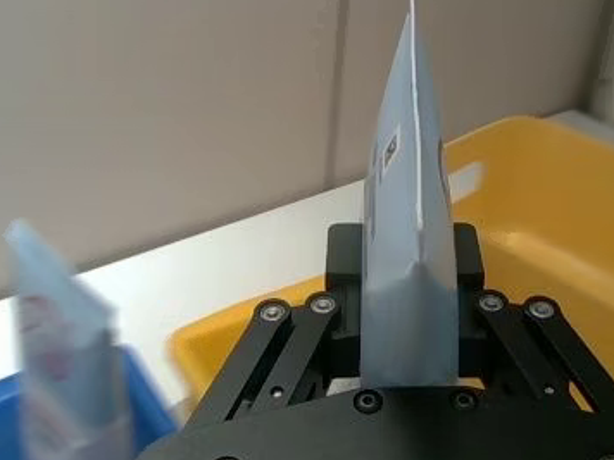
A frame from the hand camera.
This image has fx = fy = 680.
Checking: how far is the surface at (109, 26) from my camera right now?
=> 47.3 centimetres.
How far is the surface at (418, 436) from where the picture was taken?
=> 11.1 centimetres.
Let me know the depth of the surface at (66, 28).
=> 45.7 centimetres.
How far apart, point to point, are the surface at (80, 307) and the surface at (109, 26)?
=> 27.2 centimetres.
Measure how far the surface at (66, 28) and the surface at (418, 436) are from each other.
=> 42.3 centimetres.
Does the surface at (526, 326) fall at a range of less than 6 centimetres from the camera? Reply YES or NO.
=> NO.
